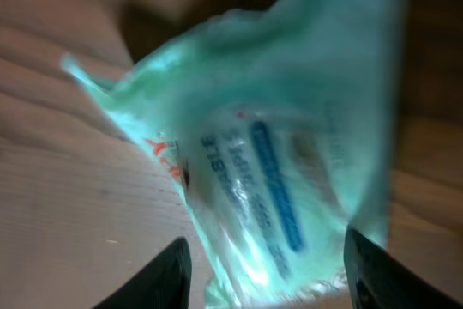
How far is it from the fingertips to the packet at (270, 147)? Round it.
4 centimeters

